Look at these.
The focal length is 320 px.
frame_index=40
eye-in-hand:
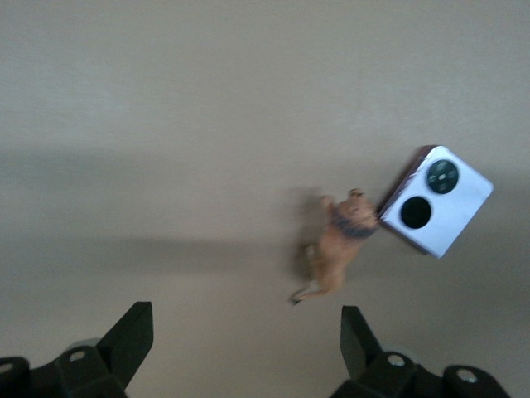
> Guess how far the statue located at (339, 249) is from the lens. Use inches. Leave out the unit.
9.9
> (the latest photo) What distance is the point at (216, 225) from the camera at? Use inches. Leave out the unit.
11.8
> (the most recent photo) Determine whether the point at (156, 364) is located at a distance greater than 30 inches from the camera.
no
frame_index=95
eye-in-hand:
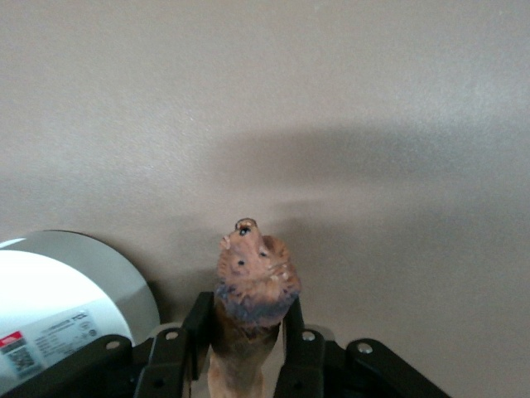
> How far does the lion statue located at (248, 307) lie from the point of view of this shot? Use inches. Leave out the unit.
4.2
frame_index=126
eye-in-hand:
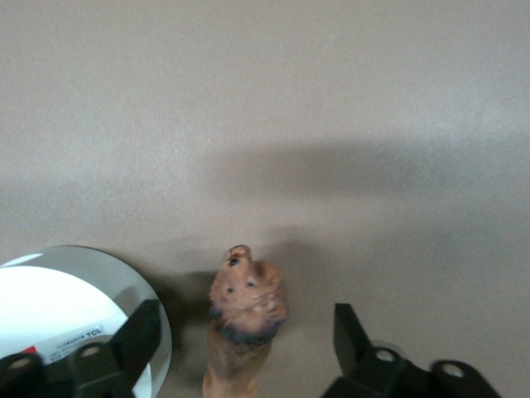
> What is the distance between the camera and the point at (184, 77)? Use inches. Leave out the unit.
6.9
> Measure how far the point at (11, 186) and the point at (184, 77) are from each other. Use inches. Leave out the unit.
4.5
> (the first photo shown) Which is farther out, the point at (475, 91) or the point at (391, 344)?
point at (391, 344)
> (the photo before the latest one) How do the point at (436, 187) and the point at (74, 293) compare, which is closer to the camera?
point at (74, 293)
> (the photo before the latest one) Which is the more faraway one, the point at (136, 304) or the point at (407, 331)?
point at (407, 331)
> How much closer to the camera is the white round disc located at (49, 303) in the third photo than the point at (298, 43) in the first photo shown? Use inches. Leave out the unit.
4.6
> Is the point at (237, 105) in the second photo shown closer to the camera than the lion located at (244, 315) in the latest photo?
no
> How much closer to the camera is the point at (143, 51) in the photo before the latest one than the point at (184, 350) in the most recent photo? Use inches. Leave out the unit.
1.0
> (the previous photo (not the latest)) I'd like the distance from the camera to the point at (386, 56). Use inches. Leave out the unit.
6.8
